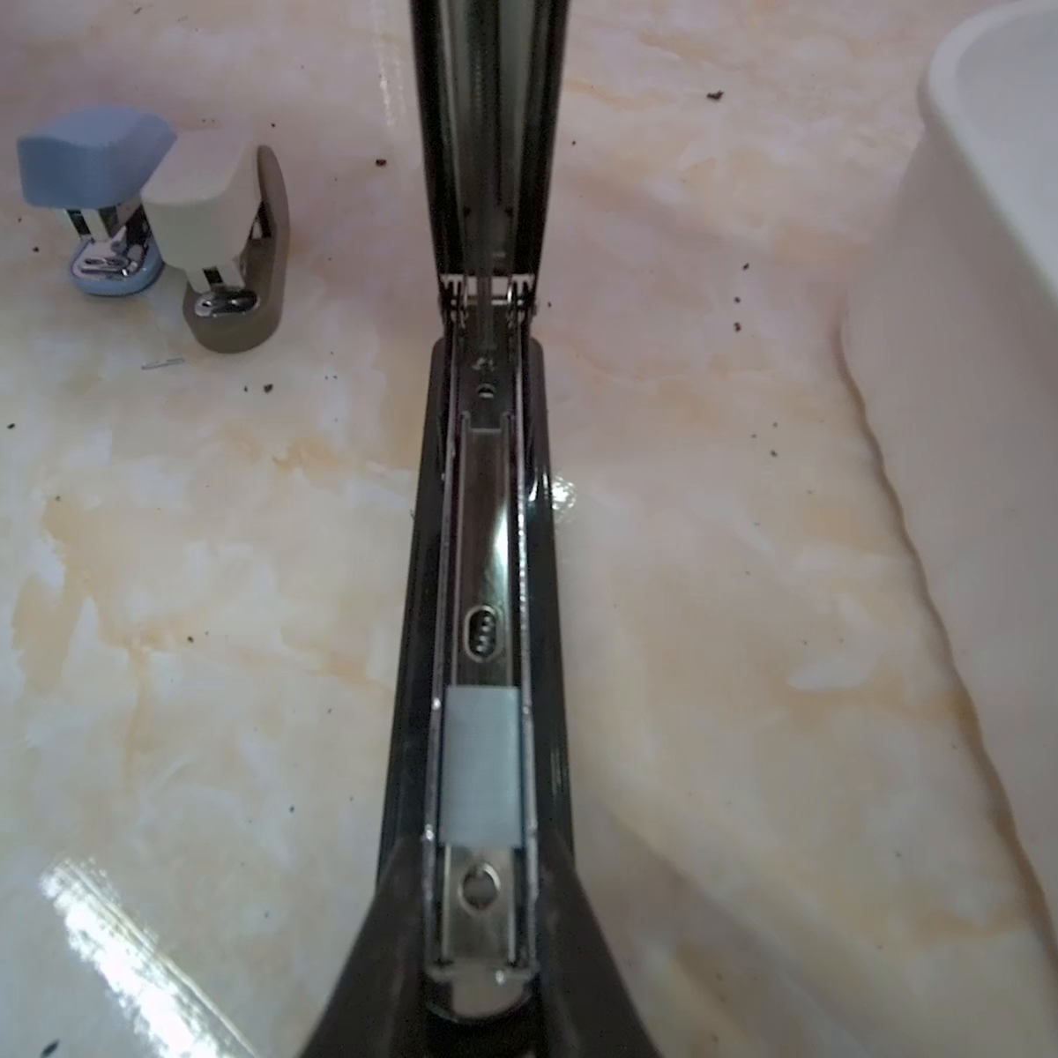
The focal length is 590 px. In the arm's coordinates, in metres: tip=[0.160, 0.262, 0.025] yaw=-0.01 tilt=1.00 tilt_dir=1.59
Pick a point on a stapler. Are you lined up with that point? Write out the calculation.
Stapler: pixel (93, 156)
Where the gripper would land if it went straight down: (467, 868)
Error right in the image ~ -0.105 m
Error up in the image ~ 0.166 m
Image right, in the arm's axes = (cos(yaw), sin(yaw)) = (cos(-0.01), sin(-0.01)) = (1.000, -0.010)
Image up, in the arm's axes = (-sin(yaw), cos(yaw)) = (0.010, 1.000)
Move = error right * image right + error up * image up = -0.105 * (1.000, -0.010) + 0.166 * (0.010, 1.000) = (-0.103, 0.167) m
Goal = tip + move = (0.160, 0.262) + (-0.103, 0.167) = (0.057, 0.429) m
Distance to move = sqrt((-0.103)**2 + 0.167**2) = 0.196 m
Lined up (within 0.02 m)? 0.196 >= 0.02, so no
